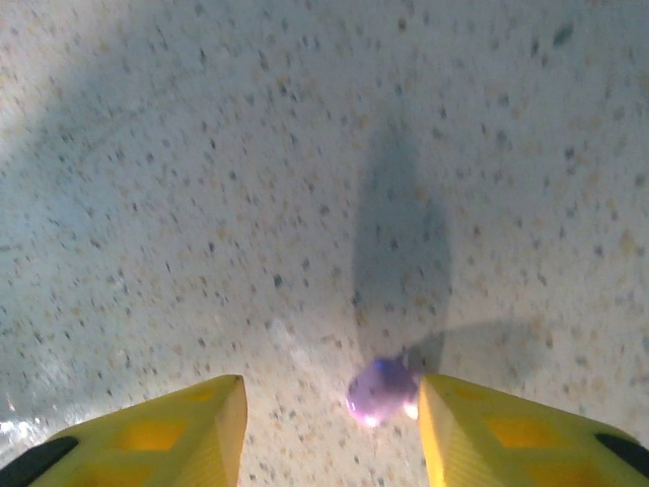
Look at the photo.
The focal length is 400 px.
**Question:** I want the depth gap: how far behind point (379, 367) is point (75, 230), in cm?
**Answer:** The gap is 4.0cm.

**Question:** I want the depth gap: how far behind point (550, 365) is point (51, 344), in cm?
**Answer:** The gap is 6.5cm.

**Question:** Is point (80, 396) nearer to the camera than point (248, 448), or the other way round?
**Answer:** Point (248, 448), by the look of it.

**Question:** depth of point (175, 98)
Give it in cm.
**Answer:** The camera is 13.9cm from point (175, 98).

